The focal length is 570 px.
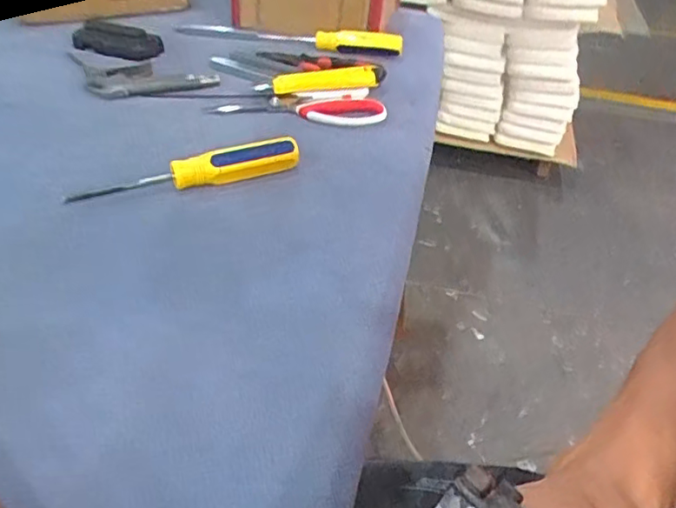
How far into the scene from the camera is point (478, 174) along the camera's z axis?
1.90m

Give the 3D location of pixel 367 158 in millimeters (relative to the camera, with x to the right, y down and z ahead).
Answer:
(28, -92, 553)

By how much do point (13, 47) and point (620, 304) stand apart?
1519mm

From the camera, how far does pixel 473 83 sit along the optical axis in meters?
1.69

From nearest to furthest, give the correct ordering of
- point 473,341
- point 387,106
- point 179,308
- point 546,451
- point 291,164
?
point 179,308
point 291,164
point 387,106
point 546,451
point 473,341

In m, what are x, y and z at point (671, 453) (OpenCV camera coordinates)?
(0.151, 0.090, 0.258)

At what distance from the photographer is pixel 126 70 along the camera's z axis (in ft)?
2.10

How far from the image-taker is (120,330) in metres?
0.36

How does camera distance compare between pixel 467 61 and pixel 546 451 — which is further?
pixel 467 61

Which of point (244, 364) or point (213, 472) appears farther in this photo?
point (244, 364)

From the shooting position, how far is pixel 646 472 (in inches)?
9.76

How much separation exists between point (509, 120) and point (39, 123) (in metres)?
1.56

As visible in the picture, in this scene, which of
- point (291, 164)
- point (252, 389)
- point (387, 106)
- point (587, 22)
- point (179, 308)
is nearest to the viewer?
point (252, 389)

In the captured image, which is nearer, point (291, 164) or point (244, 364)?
point (244, 364)

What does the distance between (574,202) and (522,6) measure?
0.71 metres

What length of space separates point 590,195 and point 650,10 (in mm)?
935

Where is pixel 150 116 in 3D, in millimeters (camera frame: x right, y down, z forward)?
(-199, -145, 605)

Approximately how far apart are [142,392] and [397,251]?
22.6 cm

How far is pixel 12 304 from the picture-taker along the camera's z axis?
37.8 centimetres

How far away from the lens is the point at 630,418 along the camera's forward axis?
275mm

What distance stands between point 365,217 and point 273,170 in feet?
0.31

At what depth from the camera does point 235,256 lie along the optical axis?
1.384ft

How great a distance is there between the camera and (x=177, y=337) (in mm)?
363
